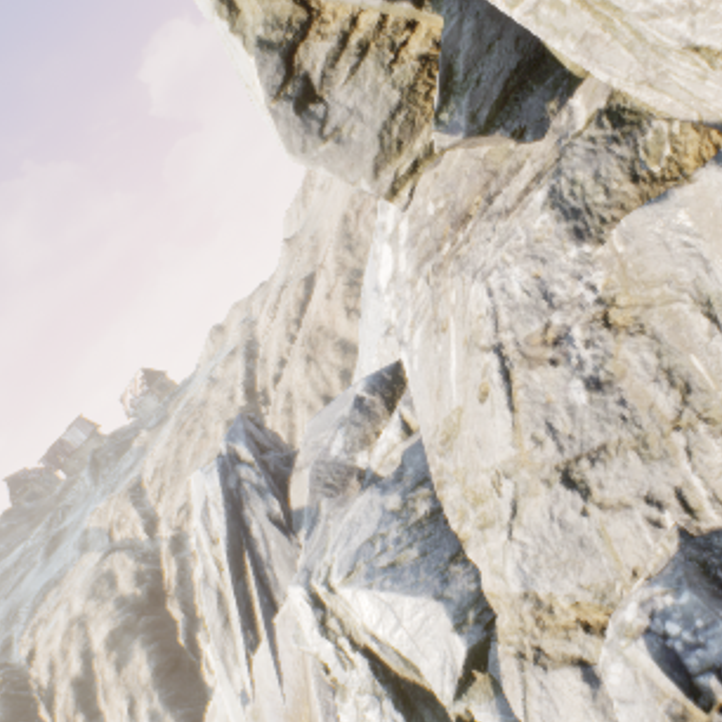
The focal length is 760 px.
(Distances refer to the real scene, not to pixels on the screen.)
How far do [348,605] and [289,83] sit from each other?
9.90 metres

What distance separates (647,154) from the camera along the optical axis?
33.0 ft

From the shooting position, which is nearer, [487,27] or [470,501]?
[487,27]

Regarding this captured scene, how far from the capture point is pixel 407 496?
15084mm

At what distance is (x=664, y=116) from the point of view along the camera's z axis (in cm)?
984

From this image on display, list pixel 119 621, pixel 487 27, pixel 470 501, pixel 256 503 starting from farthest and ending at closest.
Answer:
pixel 119 621
pixel 256 503
pixel 470 501
pixel 487 27

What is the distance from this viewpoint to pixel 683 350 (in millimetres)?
9470

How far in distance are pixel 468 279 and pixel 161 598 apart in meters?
28.6

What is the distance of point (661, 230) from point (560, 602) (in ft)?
18.8

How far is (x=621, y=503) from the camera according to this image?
1025cm

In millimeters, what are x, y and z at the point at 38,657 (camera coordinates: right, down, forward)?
(-15065, 14093, 40028)

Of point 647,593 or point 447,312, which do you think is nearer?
point 647,593

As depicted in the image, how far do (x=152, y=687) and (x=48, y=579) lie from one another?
75.1ft

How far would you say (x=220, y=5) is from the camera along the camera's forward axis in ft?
49.3

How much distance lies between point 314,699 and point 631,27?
597 inches

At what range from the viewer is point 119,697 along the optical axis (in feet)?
106

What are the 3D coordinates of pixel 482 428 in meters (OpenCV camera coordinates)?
(2.10, 1.11, 12.61)

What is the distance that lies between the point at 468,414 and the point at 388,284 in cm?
472

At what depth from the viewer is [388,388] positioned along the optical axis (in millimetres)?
17183

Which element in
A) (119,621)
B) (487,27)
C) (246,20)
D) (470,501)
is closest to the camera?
(487,27)

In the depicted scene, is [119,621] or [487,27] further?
[119,621]

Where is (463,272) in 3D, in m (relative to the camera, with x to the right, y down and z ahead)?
(1.87, -1.59, 13.17)

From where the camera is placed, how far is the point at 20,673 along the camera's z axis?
43.7 meters
